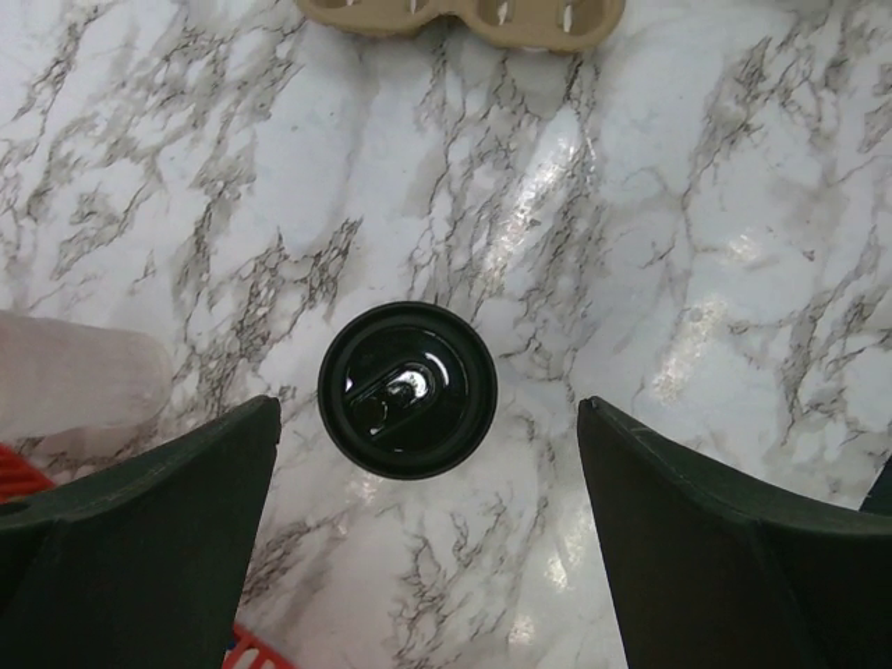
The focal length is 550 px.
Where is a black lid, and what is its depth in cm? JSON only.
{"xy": [407, 375], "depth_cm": 26.1}
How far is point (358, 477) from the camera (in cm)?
36.0
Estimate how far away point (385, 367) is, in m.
0.262
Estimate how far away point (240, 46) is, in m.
0.388
